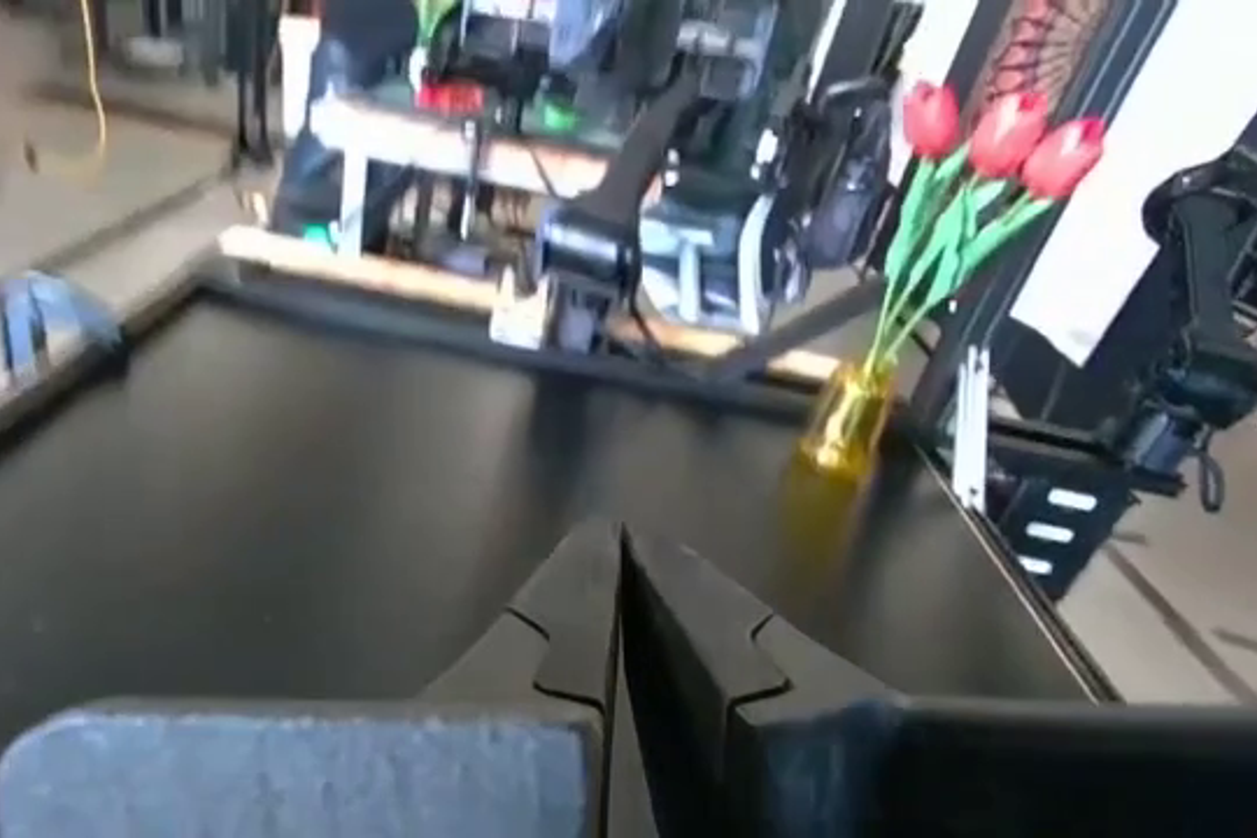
Depth reading at the yellow vase at pixel [853, 410] in mm?
Answer: 641 millimeters.
how long the yellow vase at pixel [853, 410] in real life
(Unit: mm)
Answer: 99 millimeters.
Does a 30 millimeters opening suffice to grasp the yellow vase at pixel [853, 410] across its width? True or false?
Answer: False.
